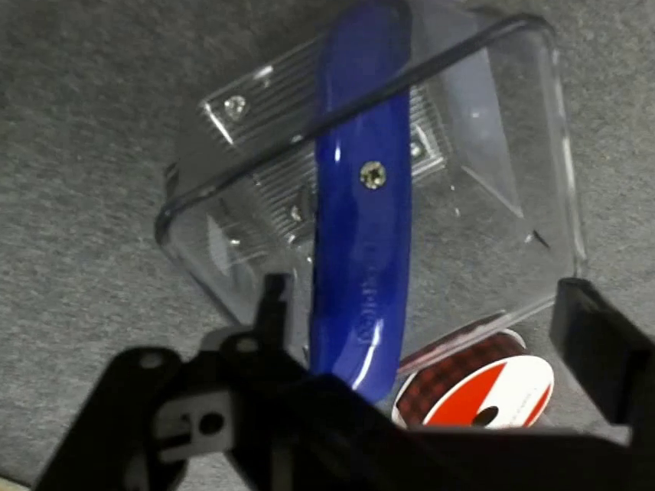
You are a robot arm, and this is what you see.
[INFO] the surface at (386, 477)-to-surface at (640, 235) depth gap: 27.6 cm
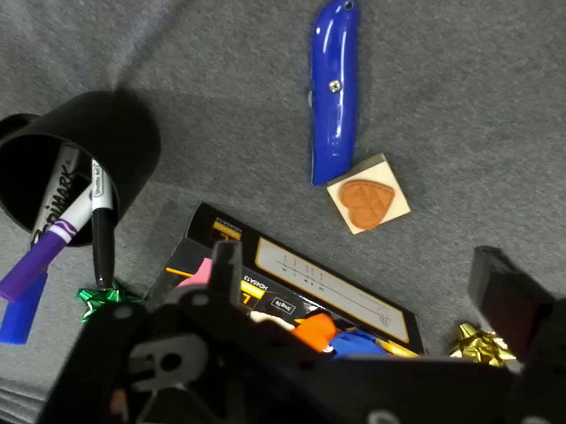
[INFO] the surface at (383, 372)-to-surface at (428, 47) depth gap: 22.5 cm
